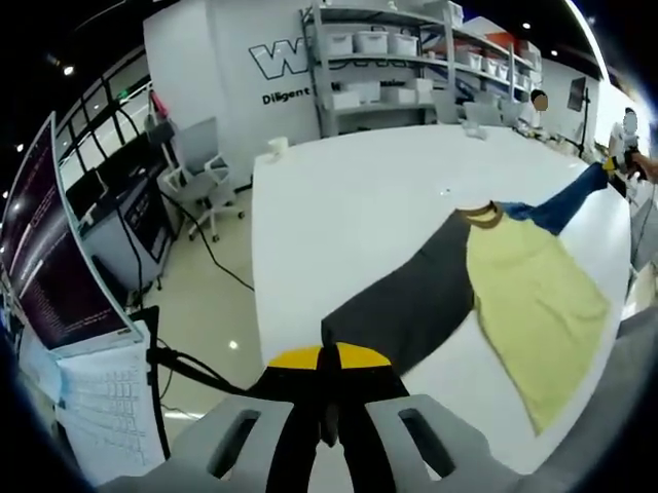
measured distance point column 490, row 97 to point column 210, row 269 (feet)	14
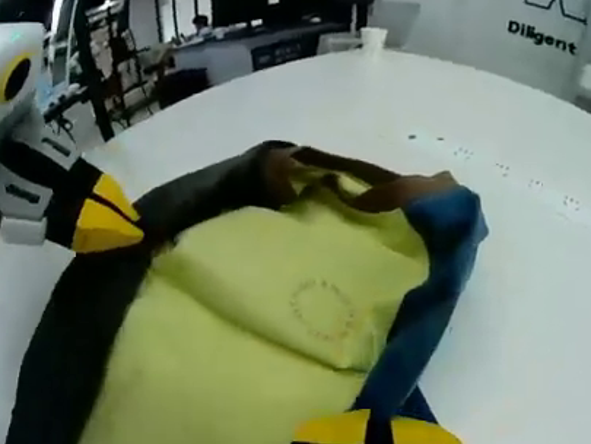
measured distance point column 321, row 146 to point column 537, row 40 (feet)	8
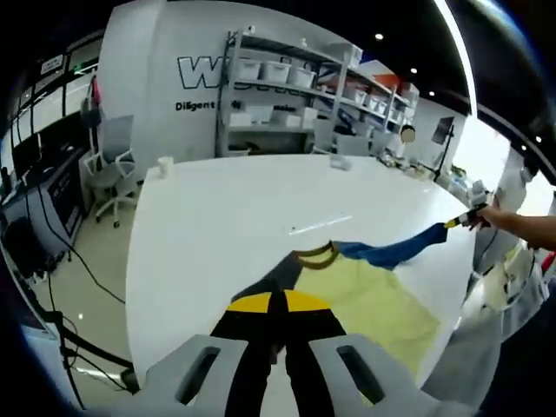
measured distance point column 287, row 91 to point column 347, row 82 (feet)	5
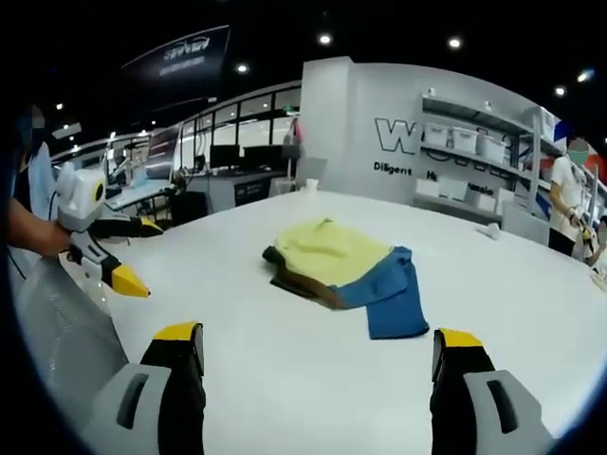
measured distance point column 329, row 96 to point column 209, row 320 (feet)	10
